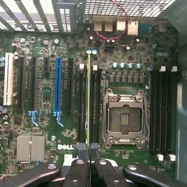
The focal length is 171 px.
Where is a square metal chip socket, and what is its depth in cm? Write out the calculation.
Position in the image: (123, 118)
Edge pixels: (125, 144), (125, 94)
Size in pixels = 144 - 94 = 50 px
Real size ≈ 8.5 cm
Distance from the camera = focal length · real size / size in pixels = 171 · 8.5 / 50 = 29.1 cm
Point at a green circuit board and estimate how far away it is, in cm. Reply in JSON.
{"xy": [45, 96], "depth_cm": 29.5}
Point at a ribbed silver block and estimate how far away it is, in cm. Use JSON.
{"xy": [28, 147], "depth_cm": 28.5}
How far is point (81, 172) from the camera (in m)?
0.084
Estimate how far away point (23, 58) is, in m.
0.287
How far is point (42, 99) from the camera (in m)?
0.295
